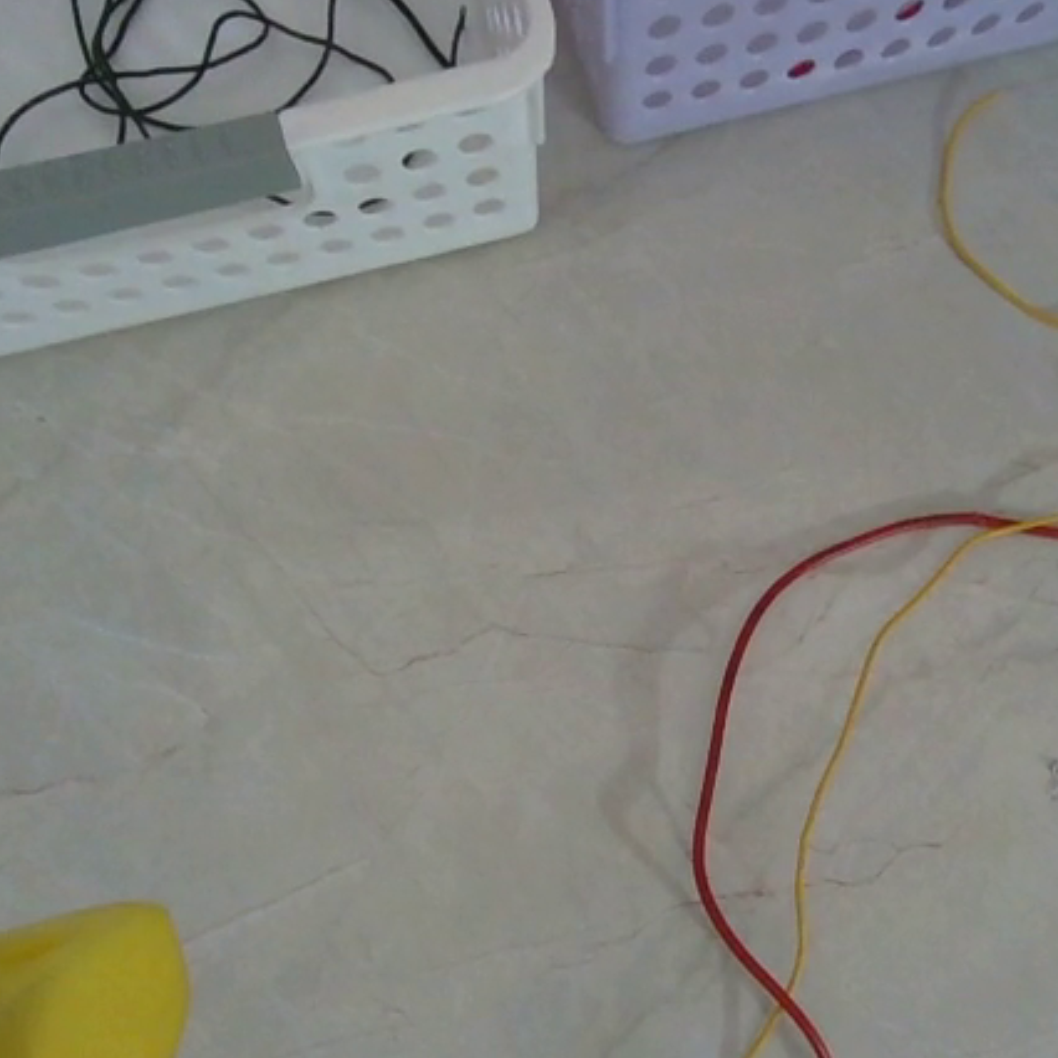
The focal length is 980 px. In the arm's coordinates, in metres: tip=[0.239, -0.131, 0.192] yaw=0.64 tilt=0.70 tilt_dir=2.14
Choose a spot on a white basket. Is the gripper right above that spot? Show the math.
White basket: at (415, 170)
Where the gripper would land: (607, 870)
Gap right in the image ≈ -0.051 m
Gap up in the image ≈ 0.173 m
Image right, in the arm's axes = (cos(yaw), sin(yaw)) = (cos(0.64), sin(0.64)) = (0.802, 0.597)
Image up, in the arm's axes = (-sin(yaw), cos(yaw)) = (-0.597, 0.802)
Move = gap right · image right + gap up · image up = -0.051 · (0.802, 0.597) + 0.173 · (-0.597, 0.802) = (-0.144, 0.108) m
Goal = tip + move = (0.239, -0.131) + (-0.144, 0.108) = (0.095, -0.023) m
Length of the move = √((-0.144)² + 0.108²) = 0.180 m
Lined up (within 0.02 m)? 0.180 ≥ 0.02, so no
